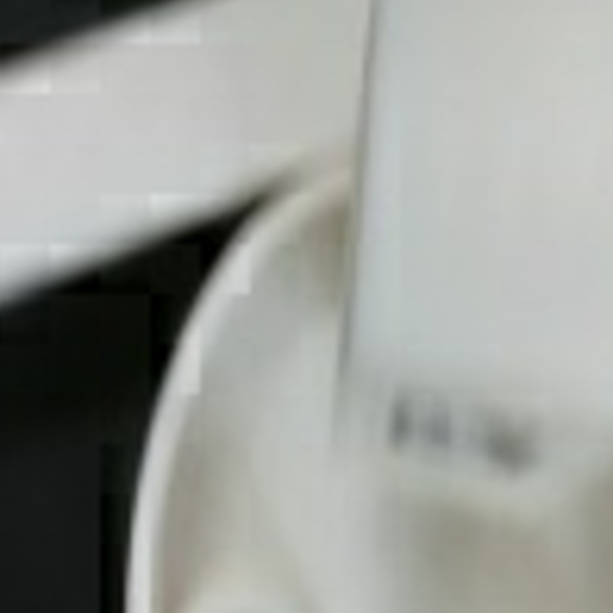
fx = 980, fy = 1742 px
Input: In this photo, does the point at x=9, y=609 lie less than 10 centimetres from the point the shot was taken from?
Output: Nope
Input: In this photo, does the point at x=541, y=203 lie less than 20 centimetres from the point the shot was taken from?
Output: Yep
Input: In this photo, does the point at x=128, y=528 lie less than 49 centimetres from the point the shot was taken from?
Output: Yep
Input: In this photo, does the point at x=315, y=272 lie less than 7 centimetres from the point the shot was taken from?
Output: Nope
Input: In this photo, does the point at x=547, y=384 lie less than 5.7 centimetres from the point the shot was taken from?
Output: Nope
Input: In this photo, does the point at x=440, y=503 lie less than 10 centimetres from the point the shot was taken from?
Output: Nope
